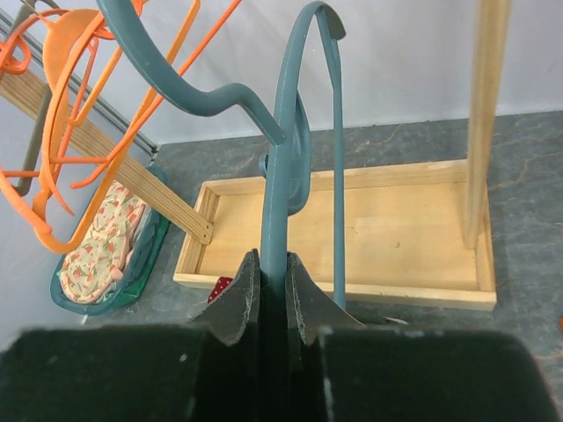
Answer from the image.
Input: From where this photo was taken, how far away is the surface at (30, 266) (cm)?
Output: 78.7
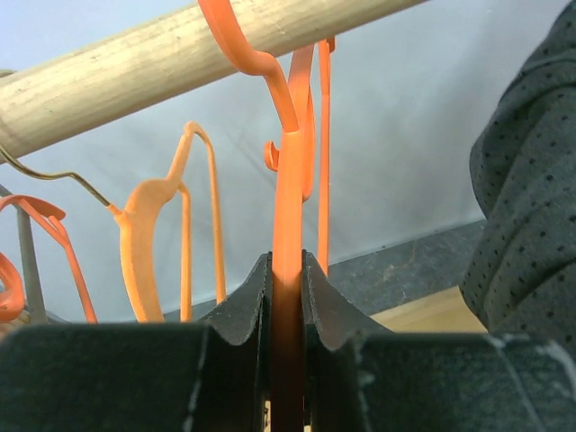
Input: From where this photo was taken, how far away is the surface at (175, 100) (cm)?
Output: 43.2
